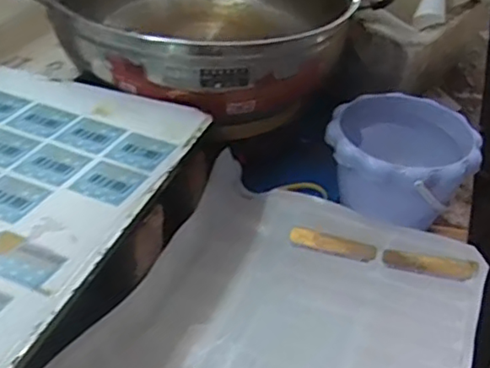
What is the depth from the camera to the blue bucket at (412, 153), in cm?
65.5
